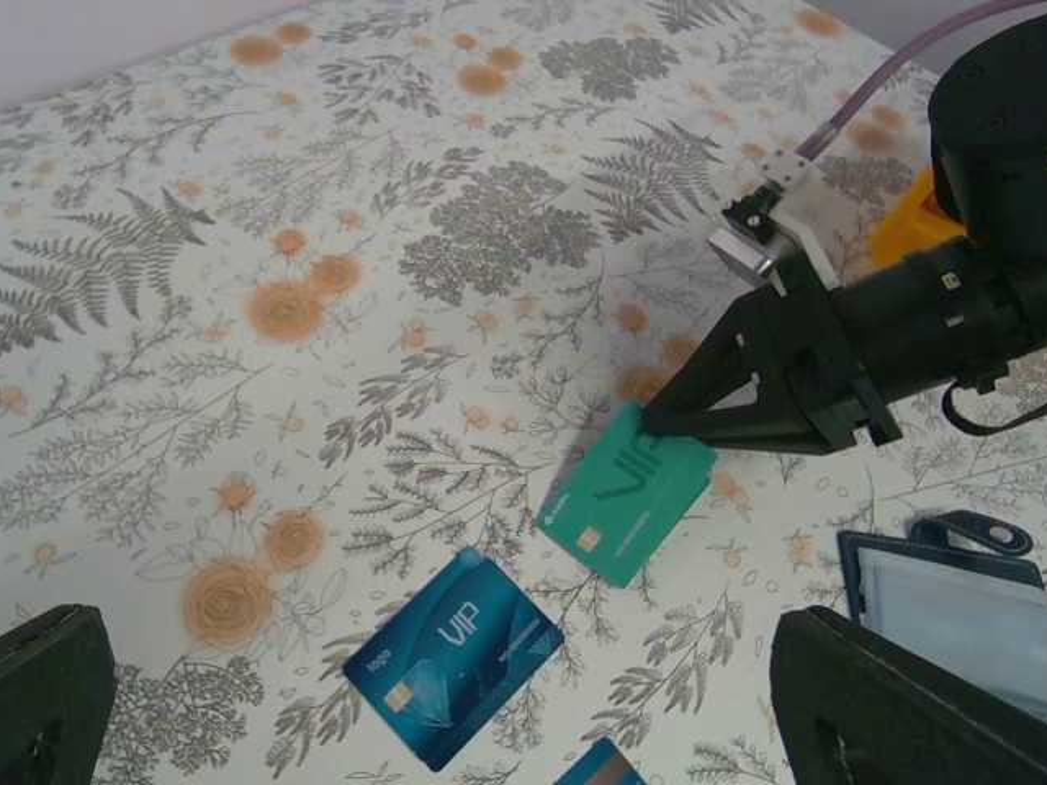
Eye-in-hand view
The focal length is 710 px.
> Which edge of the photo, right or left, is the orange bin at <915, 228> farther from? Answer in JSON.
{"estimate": "left"}
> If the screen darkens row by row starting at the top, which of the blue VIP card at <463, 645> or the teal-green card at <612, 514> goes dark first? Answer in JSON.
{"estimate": "the teal-green card"}
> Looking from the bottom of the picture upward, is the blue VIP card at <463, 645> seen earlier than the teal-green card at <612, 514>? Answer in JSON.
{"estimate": "yes"}
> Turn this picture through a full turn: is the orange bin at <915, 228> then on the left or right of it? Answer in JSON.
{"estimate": "right"}
